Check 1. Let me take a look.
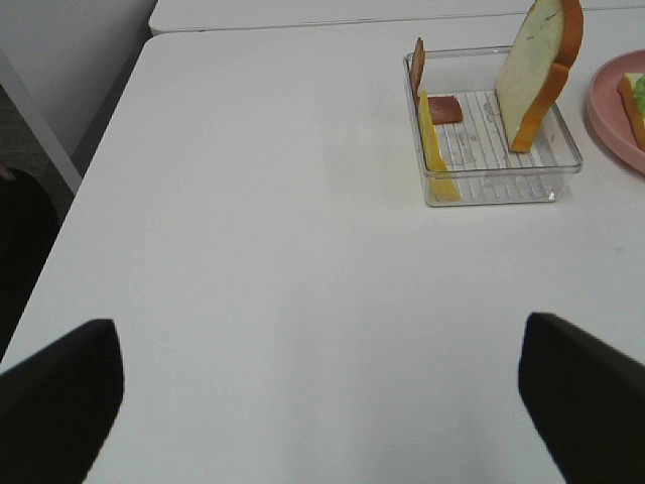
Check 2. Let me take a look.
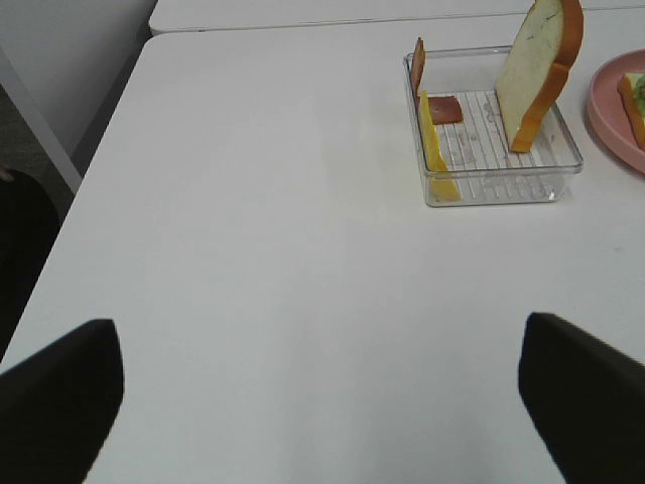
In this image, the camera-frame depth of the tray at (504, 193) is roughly 45.3 centimeters.
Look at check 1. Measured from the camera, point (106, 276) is 43.2 centimeters away.
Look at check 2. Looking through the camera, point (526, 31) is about 49.3 centimeters away.
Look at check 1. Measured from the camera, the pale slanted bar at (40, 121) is 58.7 centimeters away.
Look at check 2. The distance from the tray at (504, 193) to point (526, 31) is 16.9 centimeters.
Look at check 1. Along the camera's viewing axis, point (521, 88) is 49.0 centimeters out.
